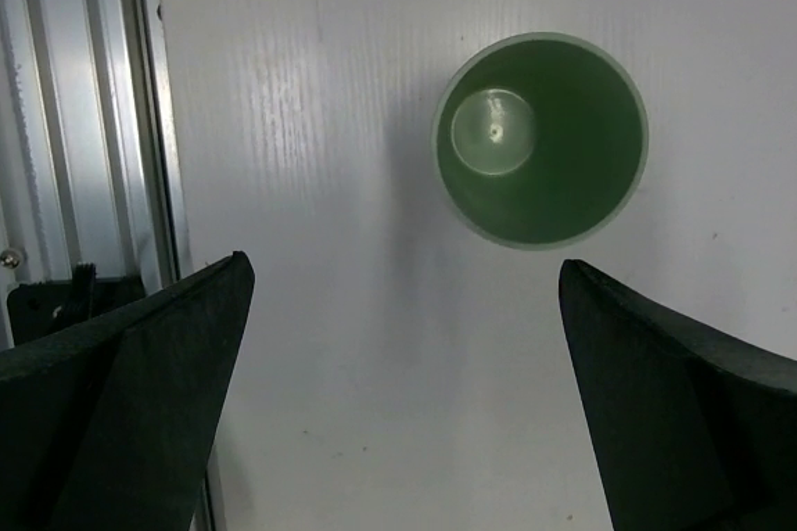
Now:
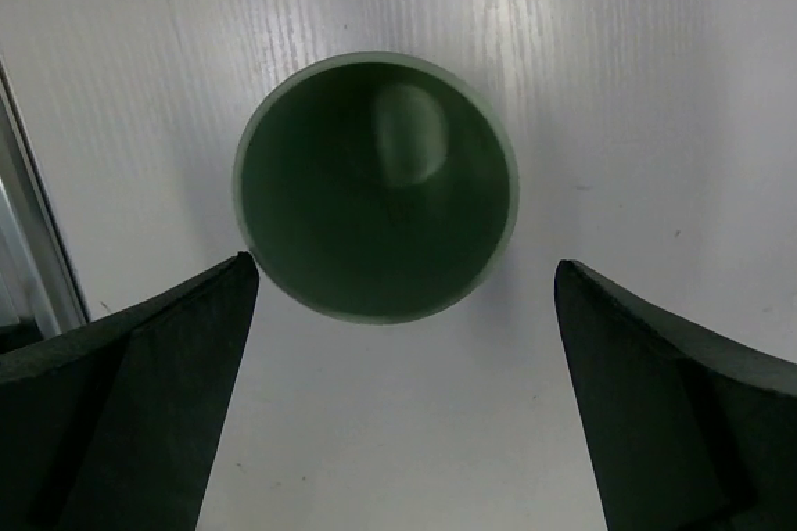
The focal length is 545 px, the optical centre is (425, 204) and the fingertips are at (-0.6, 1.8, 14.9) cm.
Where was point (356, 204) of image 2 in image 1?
[463, 180]
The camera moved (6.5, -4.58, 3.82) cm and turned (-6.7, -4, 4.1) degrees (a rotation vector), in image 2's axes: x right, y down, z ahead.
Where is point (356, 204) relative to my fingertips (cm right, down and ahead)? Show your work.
Match in image 1: (463, 180)
Lens distortion: small
With the camera's turn undone = (463, 180) rotated by (6.7, 4, -4.1) degrees = (498, 111)
Parallax in x = 498 - 356 = 142 px
Pixels from centre = 498 - 425 = 73 px
Depth = (focal length * move right - pixels from centre * move ahead) / parallax = (545 * 6.5 - 73 * 3.82) / 142 = (3542.5 - 278.86) / 142 = 3263.64 / 142 = 23.0 cm
Right of the camera = (x - centre x) * depth / focal length = (356 - 425) * 23.0 / 545 = -2.9 cm
Down from the camera = (y - centre y) * depth / focal length = (204 - 204) * 23.0 / 545 = 0.0 cm
From the fingertips = (right, down, depth) - fingertips = (-2.9, 0.0, 23.0) - (-0.6, 1.8, 14.9) = (-2.3, -1.8, 8.1) cm
If I closed now, would that point be between the fingertips? no
